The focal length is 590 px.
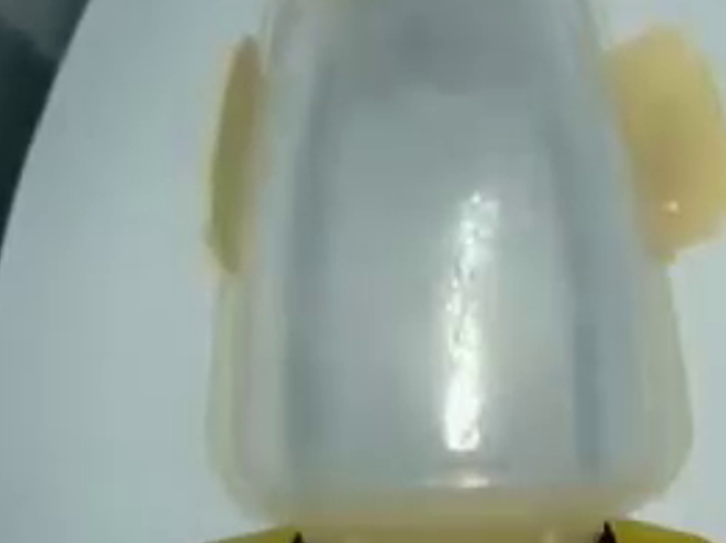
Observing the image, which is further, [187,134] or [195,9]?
[195,9]

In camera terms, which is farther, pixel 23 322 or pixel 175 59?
pixel 175 59

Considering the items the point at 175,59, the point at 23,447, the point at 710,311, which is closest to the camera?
the point at 710,311

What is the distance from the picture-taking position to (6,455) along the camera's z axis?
225mm

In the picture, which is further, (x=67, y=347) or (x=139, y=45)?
(x=139, y=45)

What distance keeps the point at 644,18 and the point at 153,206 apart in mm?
248

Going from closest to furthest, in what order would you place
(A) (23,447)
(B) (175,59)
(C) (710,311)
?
(C) (710,311) < (A) (23,447) < (B) (175,59)

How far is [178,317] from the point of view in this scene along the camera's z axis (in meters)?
0.231

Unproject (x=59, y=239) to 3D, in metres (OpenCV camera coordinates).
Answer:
(-0.146, -0.014, 0.254)

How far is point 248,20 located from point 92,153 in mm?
103

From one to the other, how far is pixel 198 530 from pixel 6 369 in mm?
122

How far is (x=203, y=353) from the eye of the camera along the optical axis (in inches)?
8.82

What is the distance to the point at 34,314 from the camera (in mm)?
244

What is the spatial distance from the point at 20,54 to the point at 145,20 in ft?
0.296

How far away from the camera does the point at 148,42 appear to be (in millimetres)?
286

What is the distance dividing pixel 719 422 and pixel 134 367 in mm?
229

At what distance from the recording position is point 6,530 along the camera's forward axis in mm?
214

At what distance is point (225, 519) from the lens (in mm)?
202

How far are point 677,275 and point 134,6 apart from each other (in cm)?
31.4

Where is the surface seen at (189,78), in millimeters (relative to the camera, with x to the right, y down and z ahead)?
(-88, -93, 271)

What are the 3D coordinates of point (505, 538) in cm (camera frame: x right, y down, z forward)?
(2.9, 5.9, 11.6)

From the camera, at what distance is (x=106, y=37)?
0.294 meters

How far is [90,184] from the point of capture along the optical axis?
261 mm
